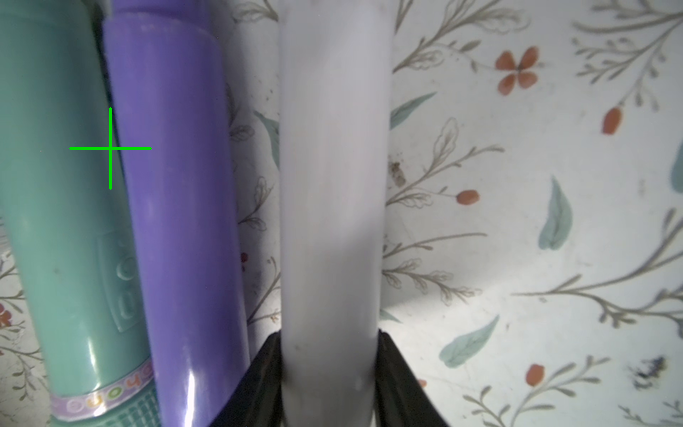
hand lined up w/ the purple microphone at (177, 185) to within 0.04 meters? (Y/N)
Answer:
N.
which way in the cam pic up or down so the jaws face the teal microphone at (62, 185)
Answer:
Up.
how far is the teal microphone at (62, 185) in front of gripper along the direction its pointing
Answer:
0.013 meters.
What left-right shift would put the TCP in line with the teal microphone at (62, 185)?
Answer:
Left: 0.092 meters.
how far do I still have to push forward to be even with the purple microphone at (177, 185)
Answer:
0.008 meters.
